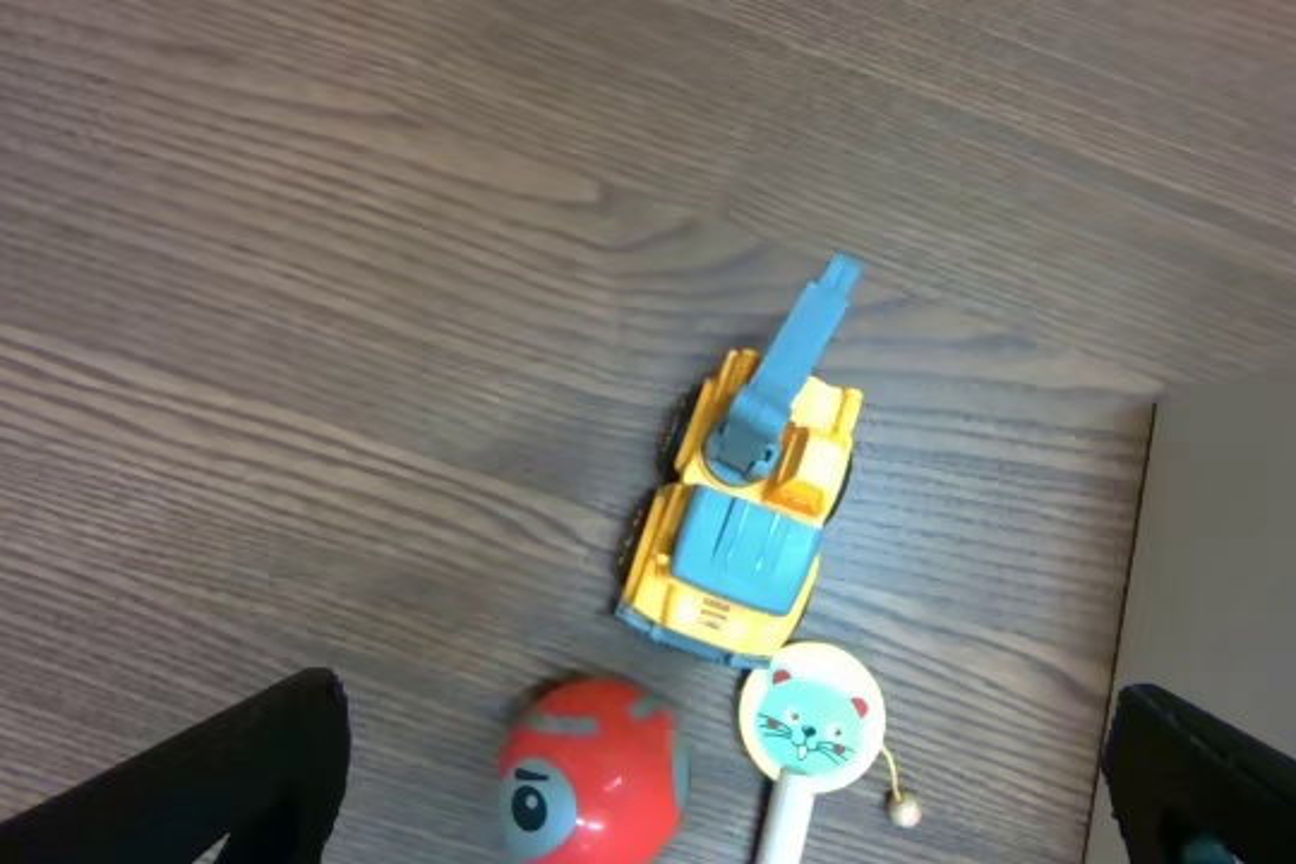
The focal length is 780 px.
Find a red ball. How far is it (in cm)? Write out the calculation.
Position in the image: (594, 757)
Edge pixels: (500, 771), (687, 771)
Apparent size = 687 − 500 = 187 px
Physical size ≈ 5.5 cm
Distance = focal length × physical size ÷ apparent size = 780 × 5.5 ÷ 187 = 22.9 cm
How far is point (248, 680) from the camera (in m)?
0.260
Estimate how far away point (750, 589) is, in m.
0.226
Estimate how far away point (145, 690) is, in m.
0.255
